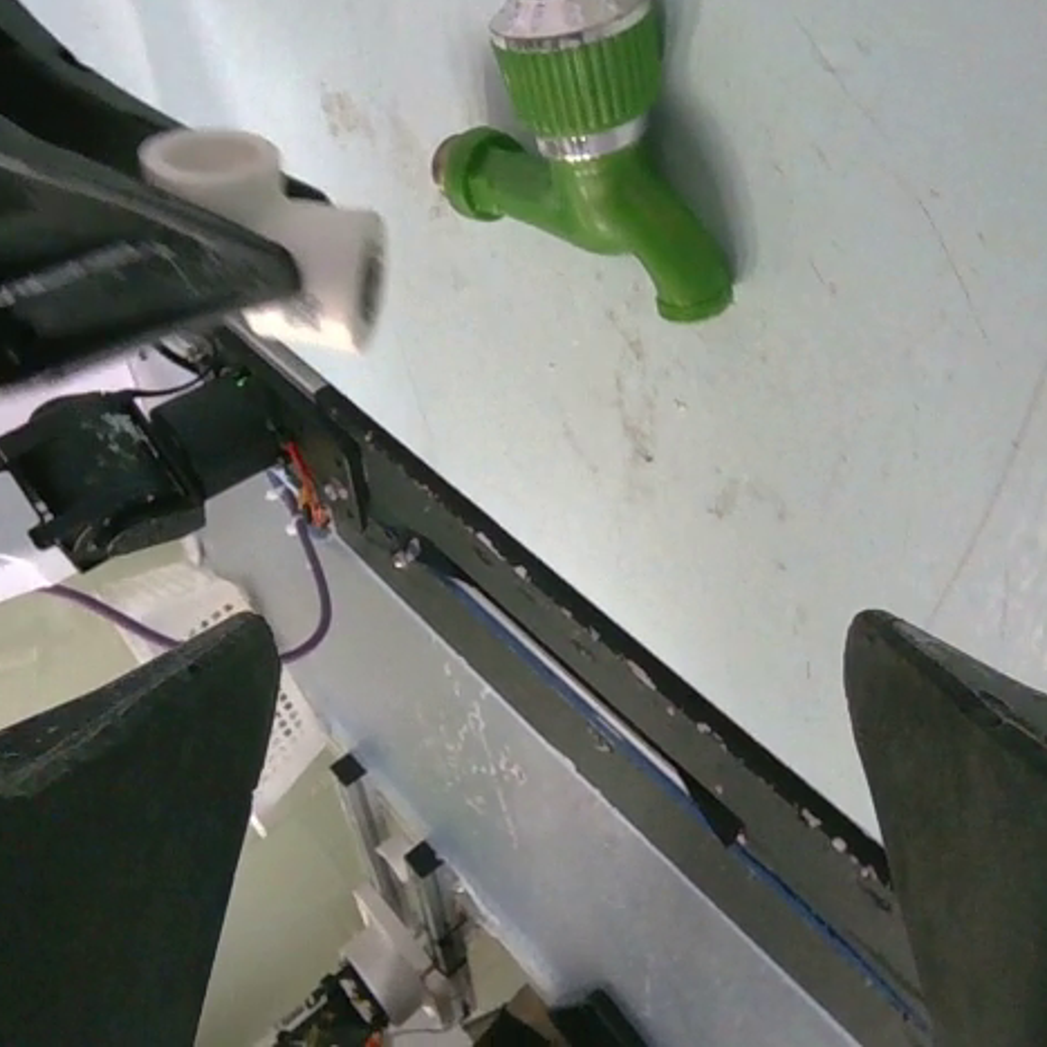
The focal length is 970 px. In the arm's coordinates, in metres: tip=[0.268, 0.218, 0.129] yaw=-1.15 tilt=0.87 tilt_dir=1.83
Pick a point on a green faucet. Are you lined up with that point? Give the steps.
Green faucet: pixel (577, 25)
Where the gripper would land if lowered vertically: (999, 328)
Gap right in the picture: about -0.101 m
Gap up in the picture: about 0.045 m
Picture right, in the arm's axes = (cos(yaw), sin(yaw)) = (cos(-1.15), sin(-1.15)) = (0.408, -0.913)
Picture up, in the arm's axes = (-sin(yaw), cos(yaw)) = (0.913, 0.408)
Move = gap right * picture right + gap up * picture up = -0.101 * (0.408, -0.913) + 0.045 * (0.913, 0.408) = (0.000, 0.111) m
Target = tip + move = (0.268, 0.218) + (0.000, 0.111) = (0.268, 0.329) m
Length of the move = sqrt(0.000^2 + 0.111^2) = 0.111 m
Lined up (within 0.02 m)? 0.111 >= 0.02, so no
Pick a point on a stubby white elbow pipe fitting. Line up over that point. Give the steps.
Stubby white elbow pipe fitting: pixel (214, 167)
Where the gripper would land if lowered vertically: (999, 328)
Gap right in the picture: about -0.159 m
Gap up in the picture: about 0.014 m
Picture right, in the arm's axes = (cos(yaw), sin(yaw)) = (cos(-1.15), sin(-1.15)) = (0.408, -0.913)
Picture up, in the arm's axes = (-sin(yaw), cos(yaw)) = (0.913, 0.408)
Move = gap right * picture right + gap up * picture up = -0.159 * (0.408, -0.913) + 0.014 * (0.913, 0.408) = (-0.052, 0.151) m
Target = tip + move = (0.268, 0.218) + (-0.052, 0.151) = (0.216, 0.369) m
Length of the move = sqrt((-0.052)^2 + 0.151^2) = 0.160 m
Lined up before moving (within 0.02 m)? 0.160 >= 0.02, so no
